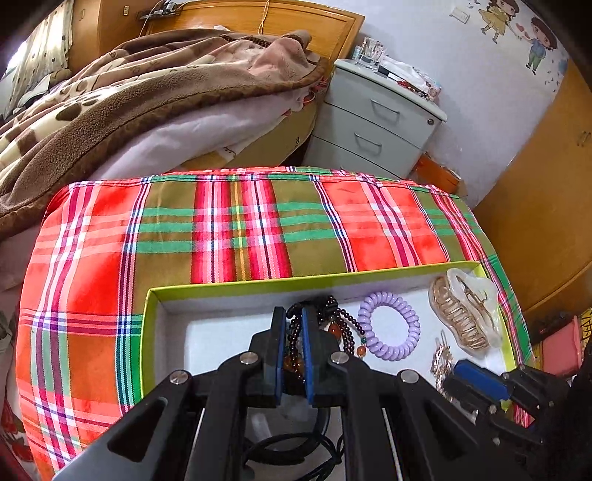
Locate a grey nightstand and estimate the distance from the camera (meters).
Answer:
(373, 118), 0.615 meters

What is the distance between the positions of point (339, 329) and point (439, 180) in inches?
41.78

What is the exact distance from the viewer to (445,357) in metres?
0.140

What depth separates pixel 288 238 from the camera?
16.6cm

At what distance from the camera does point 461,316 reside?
0.143 meters

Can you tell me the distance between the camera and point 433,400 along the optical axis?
0.166 ft

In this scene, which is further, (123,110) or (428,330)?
(123,110)

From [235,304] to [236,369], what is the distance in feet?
0.179

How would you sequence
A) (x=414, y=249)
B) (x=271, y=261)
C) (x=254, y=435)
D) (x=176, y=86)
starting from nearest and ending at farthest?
1. (x=254, y=435)
2. (x=271, y=261)
3. (x=414, y=249)
4. (x=176, y=86)

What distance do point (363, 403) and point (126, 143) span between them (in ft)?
1.195

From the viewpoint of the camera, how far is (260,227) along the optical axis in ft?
0.544

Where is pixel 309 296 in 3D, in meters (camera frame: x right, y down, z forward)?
(0.010, 0.025, 0.133)

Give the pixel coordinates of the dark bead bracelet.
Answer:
(333, 322)

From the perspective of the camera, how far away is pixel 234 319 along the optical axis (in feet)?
0.417

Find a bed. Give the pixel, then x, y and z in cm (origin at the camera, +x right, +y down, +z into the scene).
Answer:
[129, 104], at (-25.1, -23.1, 22.3)

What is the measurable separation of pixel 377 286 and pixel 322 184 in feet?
0.385

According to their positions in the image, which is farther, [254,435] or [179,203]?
[179,203]

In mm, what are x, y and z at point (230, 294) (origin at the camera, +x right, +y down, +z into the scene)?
(-32, 20, 113)

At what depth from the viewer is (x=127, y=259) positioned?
0.124m

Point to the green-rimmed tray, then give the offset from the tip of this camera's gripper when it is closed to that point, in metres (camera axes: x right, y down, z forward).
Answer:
(221, 287), offset (-0.035, -0.019, -0.023)

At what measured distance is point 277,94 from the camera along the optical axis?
0.411 meters
